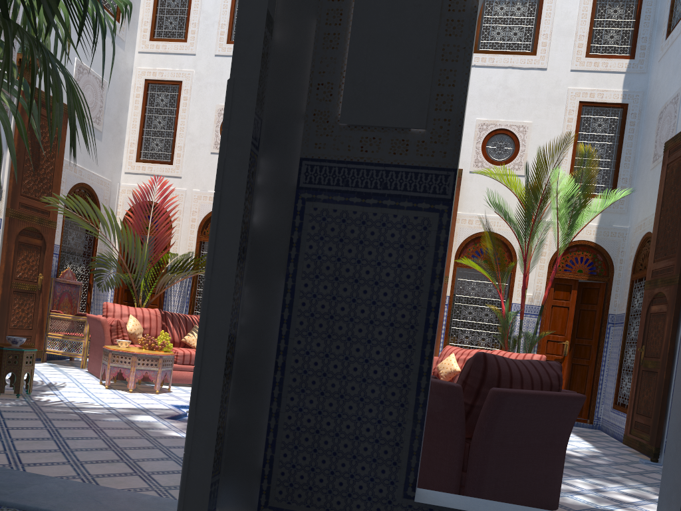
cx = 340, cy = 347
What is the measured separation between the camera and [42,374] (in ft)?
16.1

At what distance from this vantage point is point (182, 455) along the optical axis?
9.17 ft

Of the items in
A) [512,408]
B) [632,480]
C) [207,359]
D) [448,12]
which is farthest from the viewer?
[632,480]

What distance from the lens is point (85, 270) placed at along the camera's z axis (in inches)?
260

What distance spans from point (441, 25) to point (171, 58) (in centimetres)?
608

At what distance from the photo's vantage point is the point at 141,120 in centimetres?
685

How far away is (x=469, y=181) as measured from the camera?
20.3 ft

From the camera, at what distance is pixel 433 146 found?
5.54 feet

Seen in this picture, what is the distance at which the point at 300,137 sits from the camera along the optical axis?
5.82 feet

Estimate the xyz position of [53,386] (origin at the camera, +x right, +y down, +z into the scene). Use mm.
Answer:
(-2154, 295, 4372)

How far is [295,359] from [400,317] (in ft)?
1.12

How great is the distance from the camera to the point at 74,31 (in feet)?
19.1

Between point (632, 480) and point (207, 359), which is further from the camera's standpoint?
point (632, 480)

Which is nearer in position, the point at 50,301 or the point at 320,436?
the point at 320,436

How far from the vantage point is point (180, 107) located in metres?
6.75

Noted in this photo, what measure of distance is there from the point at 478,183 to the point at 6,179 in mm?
4544

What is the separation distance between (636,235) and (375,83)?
4.77 meters

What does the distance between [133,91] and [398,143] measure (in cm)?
627

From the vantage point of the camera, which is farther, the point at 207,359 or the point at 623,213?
the point at 623,213

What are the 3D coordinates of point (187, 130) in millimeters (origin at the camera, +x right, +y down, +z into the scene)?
(-1776, -2518, 6748)

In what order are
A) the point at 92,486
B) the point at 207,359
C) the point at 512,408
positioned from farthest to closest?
the point at 512,408 → the point at 92,486 → the point at 207,359

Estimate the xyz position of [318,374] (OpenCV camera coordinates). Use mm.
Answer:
(-67, 82, 1756)

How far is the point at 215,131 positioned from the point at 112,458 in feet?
16.6
